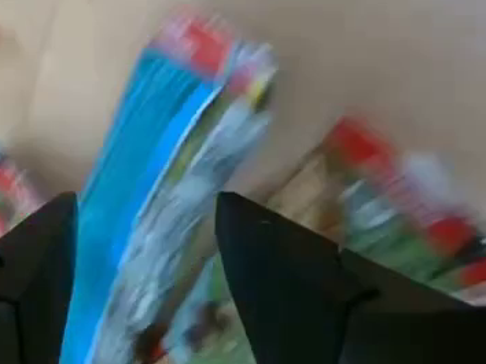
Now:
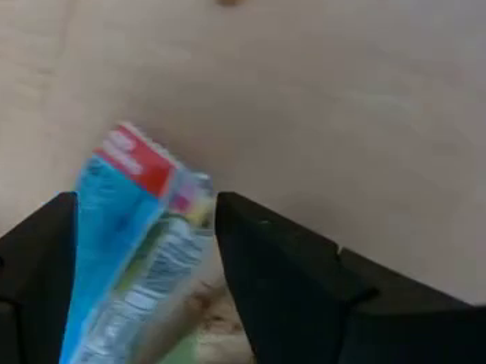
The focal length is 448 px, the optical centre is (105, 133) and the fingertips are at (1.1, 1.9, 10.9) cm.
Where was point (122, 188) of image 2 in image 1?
[177, 73]
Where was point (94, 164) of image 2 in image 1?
[149, 52]
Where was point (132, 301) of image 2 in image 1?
[183, 192]
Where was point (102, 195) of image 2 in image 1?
[157, 80]
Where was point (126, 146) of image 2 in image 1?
[183, 31]
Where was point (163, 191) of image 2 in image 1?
[220, 71]
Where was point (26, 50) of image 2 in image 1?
out of view
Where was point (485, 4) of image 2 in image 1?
out of view
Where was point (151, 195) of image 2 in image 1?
[207, 77]
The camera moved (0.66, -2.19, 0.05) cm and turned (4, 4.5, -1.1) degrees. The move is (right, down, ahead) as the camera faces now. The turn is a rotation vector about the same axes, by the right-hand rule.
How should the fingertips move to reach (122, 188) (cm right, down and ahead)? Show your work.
In image 1: (177, 73)
Lens distortion: small
Without the rotation = (177, 73) rotated by (-4, -4.5, 1.1) degrees = (142, 106)
Parallax in y = 106 - 188 = -82 px
Pixels from centre = 106 - 133 = -27 px
Depth = (focal length * move down - pixels from centre * move ahead) / parallax = (448 * (-2.19) - (-27) * 0.05) / (-82) = (-981.12 - (-1.35)) / (-82) = -979.77 / (-82) = 11.9 cm
Right of the camera = (x - centre x) * depth / focal length = (122 - 105) * 11.9 / 448 = 0.5 cm
Down from the camera = (y - centre y) * depth / focal length = (188 - 133) * 11.9 / 448 = 1.5 cm
From the fingertips = (right, down, depth) - fingertips = (0.5, 1.5, 11.9) - (1.1, 1.9, 10.9) = (-0.6, -0.4, 1.0) cm
Between the fingers? maybe
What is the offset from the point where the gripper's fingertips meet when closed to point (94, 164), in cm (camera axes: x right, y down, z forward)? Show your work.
In image 1: (149, 52)
Lens distortion: small
Without the rotation = (149, 52) rotated by (-4, -4.5, 1.1) degrees = (115, 85)
Parallax in y = 85 - 164 = -79 px
Pixels from centre = 85 - 133 = -48 px
Depth = (focal length * move down - pixels from centre * move ahead) / parallax = (448 * (-2.19) - (-48) * 0.05) / (-79) = (-981.12 - (-2.4)) / (-79) = -978.72 / (-79) = 12.4 cm
Right of the camera = (x - centre x) * depth / focal length = (94 - 105) * 12.4 / 448 = -0.3 cm
Down from the camera = (y - centre y) * depth / focal length = (164 - 133) * 12.4 / 448 = 0.9 cm
From the fingertips = (right, down, depth) - fingertips = (-0.3, 0.9, 12.4) - (1.1, 1.9, 10.9) = (-1.4, -1.0, 1.5) cm
Between the fingers? no
